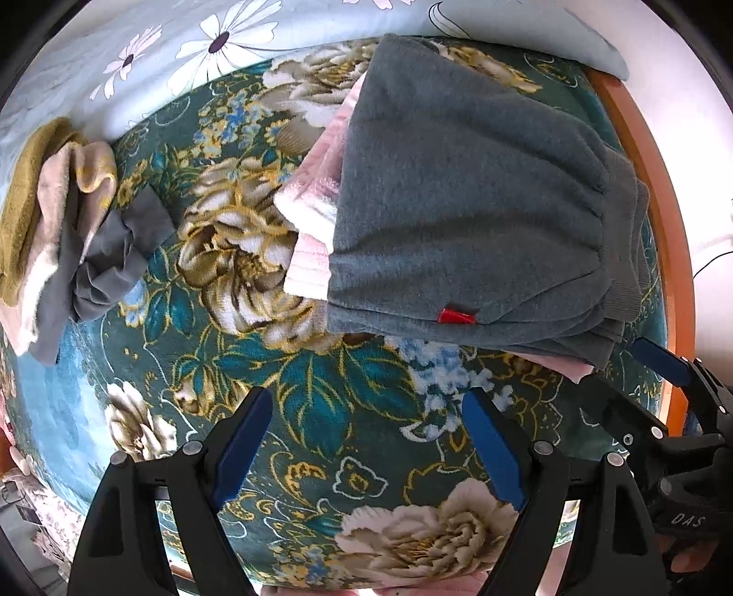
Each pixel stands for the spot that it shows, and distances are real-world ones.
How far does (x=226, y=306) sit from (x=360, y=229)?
0.476 feet

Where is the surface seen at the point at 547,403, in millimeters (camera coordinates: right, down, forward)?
(167, 88, 211)

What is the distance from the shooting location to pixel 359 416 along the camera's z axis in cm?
21.2

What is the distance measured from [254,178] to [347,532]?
0.34m

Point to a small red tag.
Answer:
(456,317)

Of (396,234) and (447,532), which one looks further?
(447,532)

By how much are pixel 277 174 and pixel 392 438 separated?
245mm

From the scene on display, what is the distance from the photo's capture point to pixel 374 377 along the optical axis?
21.4cm

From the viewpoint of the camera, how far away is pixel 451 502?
20.4 centimetres

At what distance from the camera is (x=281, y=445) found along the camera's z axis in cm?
21.0

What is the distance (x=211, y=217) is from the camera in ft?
0.72

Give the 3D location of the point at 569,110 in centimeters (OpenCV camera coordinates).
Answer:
(26.3, -25.7, 22.4)

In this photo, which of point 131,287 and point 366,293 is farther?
point 131,287

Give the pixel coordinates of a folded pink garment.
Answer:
(311, 220)

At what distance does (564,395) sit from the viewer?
0.694 feet

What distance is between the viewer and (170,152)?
0.726 ft

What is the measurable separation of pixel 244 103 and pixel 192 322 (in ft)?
0.76

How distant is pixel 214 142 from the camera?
0.723ft
